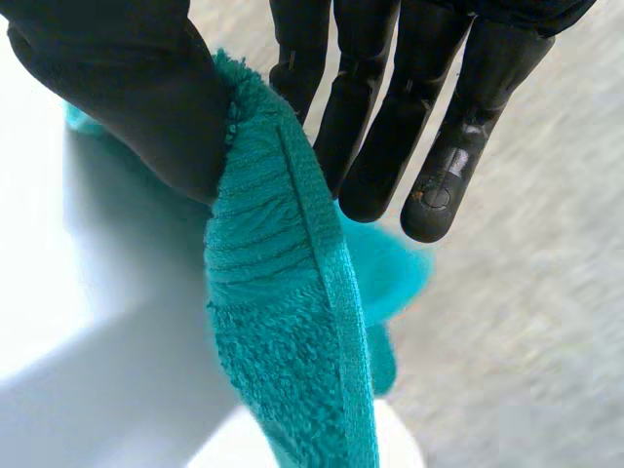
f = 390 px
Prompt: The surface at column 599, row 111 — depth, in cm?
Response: The surface at column 599, row 111 sits about 48.4 cm away.

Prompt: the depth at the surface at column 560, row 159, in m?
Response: Its depth is about 0.503 m.

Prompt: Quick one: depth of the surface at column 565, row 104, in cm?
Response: Somewhere near 49.3 cm.

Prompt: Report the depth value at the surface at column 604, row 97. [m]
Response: Around 0.481 m.

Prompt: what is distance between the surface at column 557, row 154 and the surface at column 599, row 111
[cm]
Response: approx 6.8 cm

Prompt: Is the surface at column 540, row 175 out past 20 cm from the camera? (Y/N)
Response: Y

